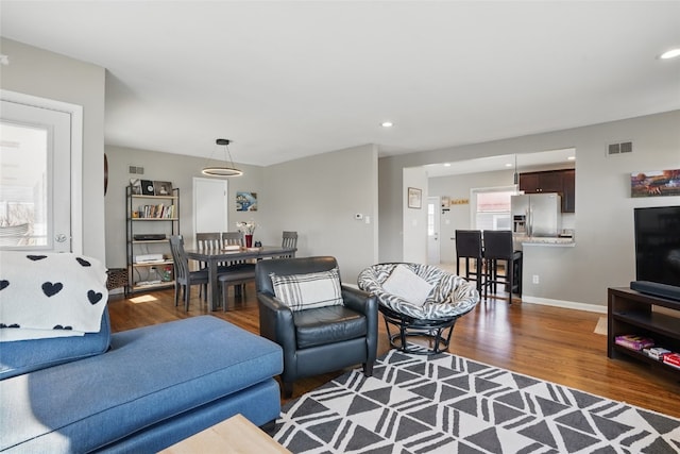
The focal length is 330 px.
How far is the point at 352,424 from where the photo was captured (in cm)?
191

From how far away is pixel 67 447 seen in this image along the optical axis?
1141mm

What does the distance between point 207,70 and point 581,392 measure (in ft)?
12.1

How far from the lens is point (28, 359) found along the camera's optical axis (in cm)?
149

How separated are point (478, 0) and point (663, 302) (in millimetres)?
2517

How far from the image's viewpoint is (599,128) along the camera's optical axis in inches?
165

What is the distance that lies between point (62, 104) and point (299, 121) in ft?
7.73

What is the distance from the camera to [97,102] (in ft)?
8.67

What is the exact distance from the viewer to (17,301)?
4.98 ft

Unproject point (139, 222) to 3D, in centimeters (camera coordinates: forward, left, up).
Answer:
(580, 349, 7)

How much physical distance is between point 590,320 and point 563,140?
7.65 feet

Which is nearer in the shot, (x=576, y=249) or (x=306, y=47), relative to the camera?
(x=306, y=47)

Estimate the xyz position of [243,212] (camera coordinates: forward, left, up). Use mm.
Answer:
(7258, 2096, 324)

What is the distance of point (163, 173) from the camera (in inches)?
238

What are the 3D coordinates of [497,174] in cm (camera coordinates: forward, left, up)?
(832, -394, 130)

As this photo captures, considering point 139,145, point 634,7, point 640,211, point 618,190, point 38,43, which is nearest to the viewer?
point 634,7

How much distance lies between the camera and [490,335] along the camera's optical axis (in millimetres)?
3398

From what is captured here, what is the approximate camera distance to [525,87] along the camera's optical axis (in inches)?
122

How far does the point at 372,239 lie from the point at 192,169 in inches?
148

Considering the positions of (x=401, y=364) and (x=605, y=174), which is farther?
(x=605, y=174)

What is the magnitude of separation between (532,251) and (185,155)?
6136 mm

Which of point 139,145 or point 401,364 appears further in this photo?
point 139,145

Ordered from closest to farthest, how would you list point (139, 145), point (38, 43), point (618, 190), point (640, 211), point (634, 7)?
point (634, 7) < point (38, 43) < point (640, 211) < point (618, 190) < point (139, 145)
